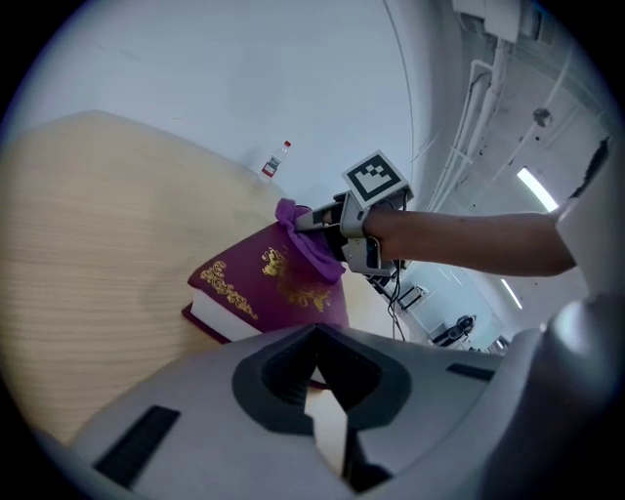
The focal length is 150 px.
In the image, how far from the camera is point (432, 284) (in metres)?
3.921

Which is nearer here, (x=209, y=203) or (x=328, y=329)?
(x=328, y=329)

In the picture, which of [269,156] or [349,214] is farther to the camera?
[269,156]

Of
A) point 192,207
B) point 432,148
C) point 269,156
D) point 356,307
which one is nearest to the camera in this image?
point 192,207

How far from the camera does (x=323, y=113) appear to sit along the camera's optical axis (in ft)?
2.274

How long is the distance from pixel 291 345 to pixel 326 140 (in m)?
1.122

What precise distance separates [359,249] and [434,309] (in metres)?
5.713

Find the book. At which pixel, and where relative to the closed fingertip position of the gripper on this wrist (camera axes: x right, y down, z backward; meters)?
(263, 289), offset (-0.049, -0.020, -0.011)

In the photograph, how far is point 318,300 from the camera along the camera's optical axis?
0.529ft

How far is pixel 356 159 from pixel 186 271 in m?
1.416

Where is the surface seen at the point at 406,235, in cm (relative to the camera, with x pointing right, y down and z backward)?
(12.0, -1.9, -16.5)

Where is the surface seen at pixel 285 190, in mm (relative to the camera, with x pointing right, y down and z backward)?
(-181, -422, -984)

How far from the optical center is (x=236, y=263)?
122 millimetres

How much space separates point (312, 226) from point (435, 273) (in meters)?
5.467

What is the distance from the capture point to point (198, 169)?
0.310 metres

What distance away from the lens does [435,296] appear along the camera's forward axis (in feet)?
12.592

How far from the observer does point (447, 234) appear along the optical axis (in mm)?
136

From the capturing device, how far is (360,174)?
0.172 meters
